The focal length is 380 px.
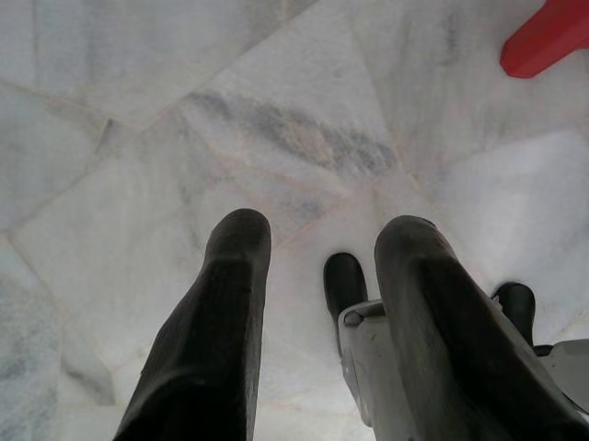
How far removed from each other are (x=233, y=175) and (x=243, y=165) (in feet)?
0.080

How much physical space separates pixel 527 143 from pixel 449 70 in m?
0.191

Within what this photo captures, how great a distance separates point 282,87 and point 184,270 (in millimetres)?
371

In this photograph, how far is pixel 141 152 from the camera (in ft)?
2.179

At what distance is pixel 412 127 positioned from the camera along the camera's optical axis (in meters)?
0.655

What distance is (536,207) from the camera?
0.647 m

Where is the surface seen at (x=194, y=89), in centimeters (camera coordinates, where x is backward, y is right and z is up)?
(-66.7, -19.0, 23.6)

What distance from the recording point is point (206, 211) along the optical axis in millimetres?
657

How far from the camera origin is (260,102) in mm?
662

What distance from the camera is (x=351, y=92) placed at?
659 mm

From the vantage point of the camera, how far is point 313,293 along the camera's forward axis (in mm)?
645

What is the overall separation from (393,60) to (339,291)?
1.387 feet

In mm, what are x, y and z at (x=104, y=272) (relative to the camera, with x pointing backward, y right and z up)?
(-657, -349, -95)

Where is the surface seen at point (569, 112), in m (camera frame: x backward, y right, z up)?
(-0.652, 0.480, 0.190)

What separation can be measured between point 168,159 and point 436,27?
1.767 feet

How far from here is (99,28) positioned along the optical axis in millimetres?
675

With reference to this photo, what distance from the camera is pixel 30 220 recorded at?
0.660 m

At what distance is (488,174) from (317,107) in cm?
32.5
